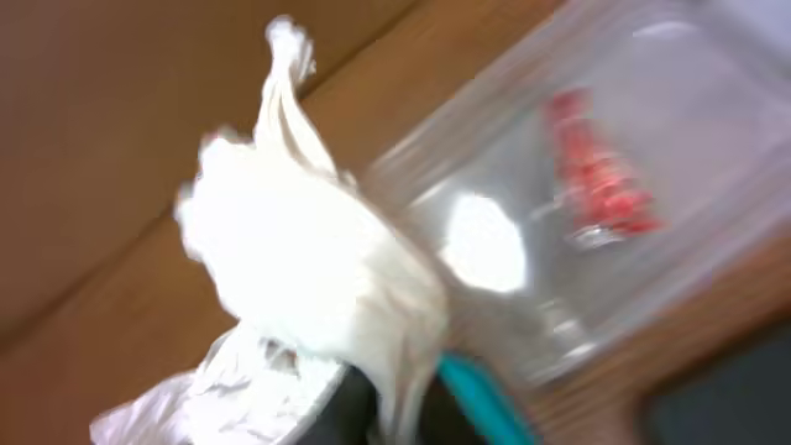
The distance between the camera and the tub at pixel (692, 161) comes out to 328 millimetres.
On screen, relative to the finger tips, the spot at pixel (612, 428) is lower.
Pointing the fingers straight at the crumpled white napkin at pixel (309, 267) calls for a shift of 17 millimetres left and 28 millimetres up.
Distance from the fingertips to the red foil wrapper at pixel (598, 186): 313 millimetres.
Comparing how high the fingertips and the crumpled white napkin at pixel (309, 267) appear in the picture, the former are lower.
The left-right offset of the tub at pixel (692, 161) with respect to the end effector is 247 millimetres right.
